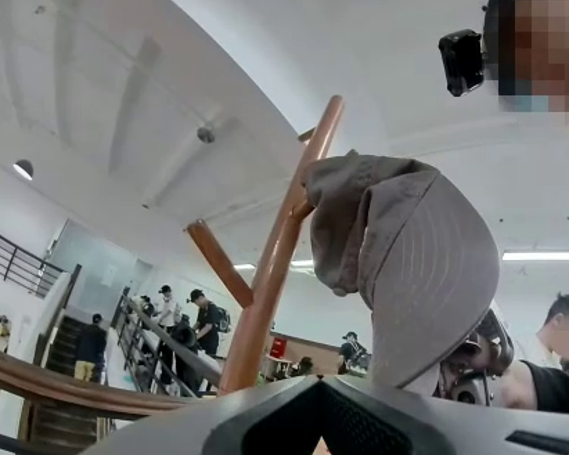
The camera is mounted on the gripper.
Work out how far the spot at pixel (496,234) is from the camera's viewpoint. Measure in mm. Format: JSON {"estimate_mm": 2117}
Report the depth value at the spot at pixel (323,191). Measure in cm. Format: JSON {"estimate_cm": 19.2}
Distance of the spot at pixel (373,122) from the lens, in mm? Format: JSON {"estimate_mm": 1813}
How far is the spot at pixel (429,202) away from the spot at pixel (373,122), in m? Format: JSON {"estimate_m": 2.089}
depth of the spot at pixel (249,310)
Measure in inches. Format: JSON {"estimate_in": 7.0}
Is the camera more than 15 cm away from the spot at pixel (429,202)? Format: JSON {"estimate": false}
